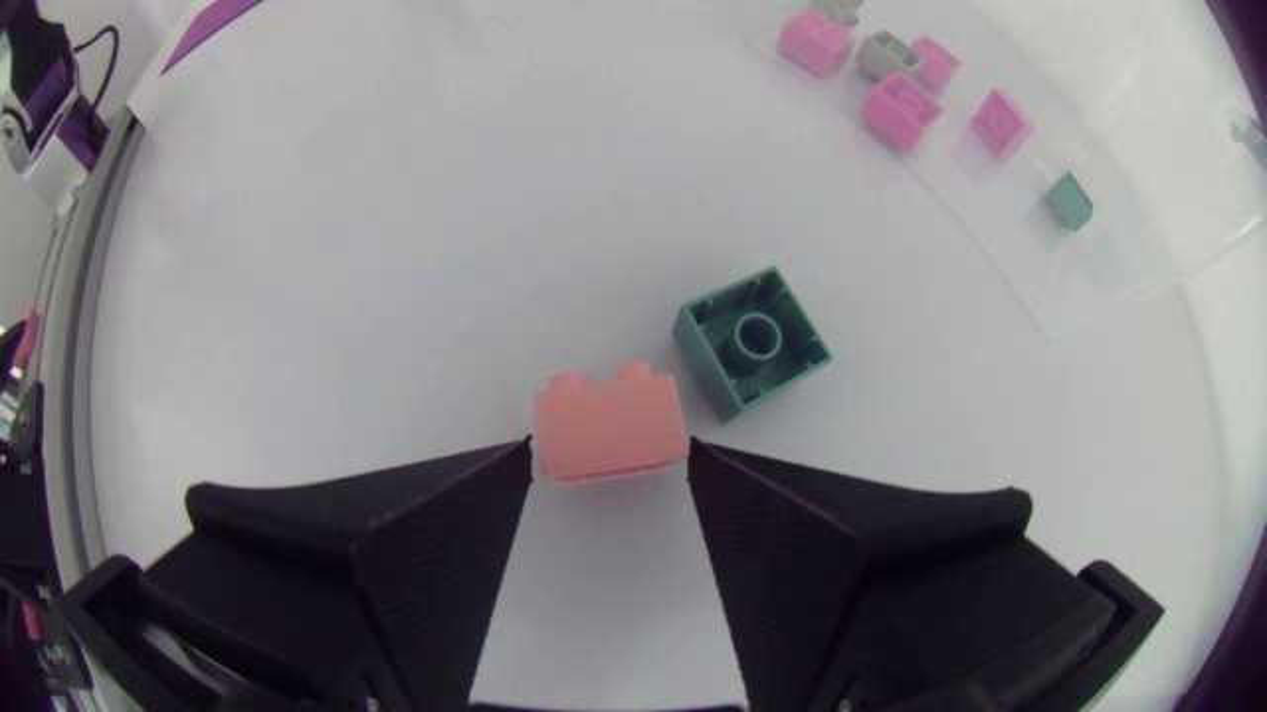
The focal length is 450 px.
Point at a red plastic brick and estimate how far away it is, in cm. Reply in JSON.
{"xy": [608, 424], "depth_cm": 9.6}
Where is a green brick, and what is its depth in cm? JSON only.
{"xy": [745, 335], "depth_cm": 12.2}
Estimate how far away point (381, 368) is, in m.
0.129
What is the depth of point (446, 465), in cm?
8.5
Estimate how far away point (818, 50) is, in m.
0.180
